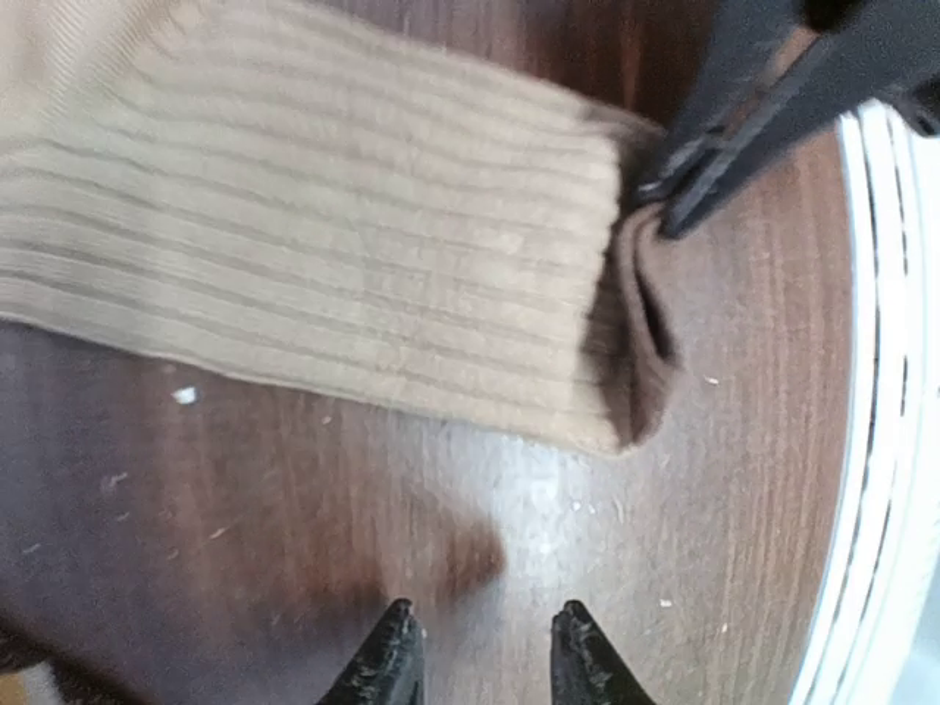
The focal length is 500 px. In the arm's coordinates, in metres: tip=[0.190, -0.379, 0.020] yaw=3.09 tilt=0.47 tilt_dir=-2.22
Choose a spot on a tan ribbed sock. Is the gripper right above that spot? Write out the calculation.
Tan ribbed sock: pixel (275, 191)
Spot straight below the gripper: (470, 592)
Offset right in the picture ≈ -0.042 m
Offset up in the picture ≈ 0.088 m
Picture right, in the arm's axes = (cos(yaw), sin(yaw)) = (cos(3.09), sin(3.09)) = (-0.999, 0.052)
Picture up, in the arm's axes = (-sin(yaw), cos(yaw)) = (-0.052, -0.999)
Move = offset right × picture right + offset up × picture up = -0.042 × (-0.999, 0.052) + 0.088 × (-0.052, -0.999) = (0.037, -0.090) m
Target = tip + move = (0.190, -0.379) + (0.037, -0.090) = (0.227, -0.469) m
Length of the move = √(0.037² + (-0.090)²) = 0.097 m
Lined up (within 0.02 m)? 0.097 ≥ 0.02, so no
